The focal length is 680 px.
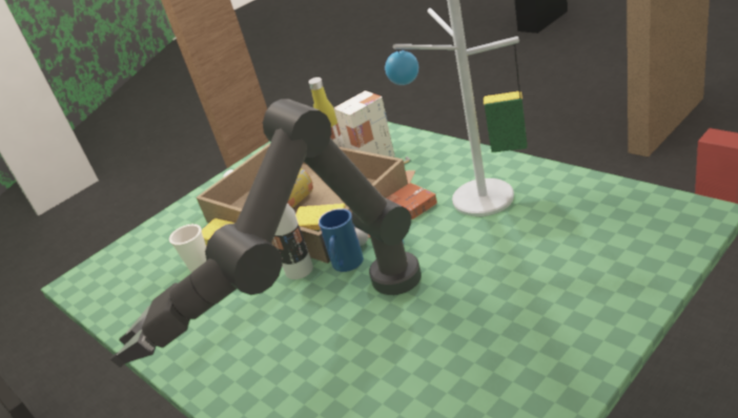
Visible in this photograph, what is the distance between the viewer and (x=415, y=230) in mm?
1448

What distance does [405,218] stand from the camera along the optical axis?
4.036ft

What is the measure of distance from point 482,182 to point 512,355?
44.9cm

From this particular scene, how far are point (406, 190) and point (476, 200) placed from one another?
16.3cm

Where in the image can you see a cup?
(189,246)

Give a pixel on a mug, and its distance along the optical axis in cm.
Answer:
(341, 239), 134.0 cm

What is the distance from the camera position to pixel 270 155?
1.003m

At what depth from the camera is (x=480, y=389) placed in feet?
3.509

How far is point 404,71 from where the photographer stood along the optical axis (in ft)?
3.755

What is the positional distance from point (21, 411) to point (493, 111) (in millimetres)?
1903

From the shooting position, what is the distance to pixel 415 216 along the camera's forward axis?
148.0 cm

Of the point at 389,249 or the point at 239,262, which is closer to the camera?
the point at 239,262

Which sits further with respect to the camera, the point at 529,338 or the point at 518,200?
the point at 518,200

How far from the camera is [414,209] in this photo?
4.825 ft

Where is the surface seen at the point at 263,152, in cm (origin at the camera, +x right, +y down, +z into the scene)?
(-27.0, -14.4, 174.8)

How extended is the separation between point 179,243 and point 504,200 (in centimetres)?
70.6

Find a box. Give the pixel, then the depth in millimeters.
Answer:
[365,125], 1627 millimeters

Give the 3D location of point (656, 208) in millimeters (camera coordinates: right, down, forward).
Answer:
(560, -1, 1336)

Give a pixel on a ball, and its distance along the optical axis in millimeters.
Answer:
[402,67], 1142 millimeters

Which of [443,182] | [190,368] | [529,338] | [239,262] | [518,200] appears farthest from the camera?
[443,182]

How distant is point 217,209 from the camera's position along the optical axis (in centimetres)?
158.7
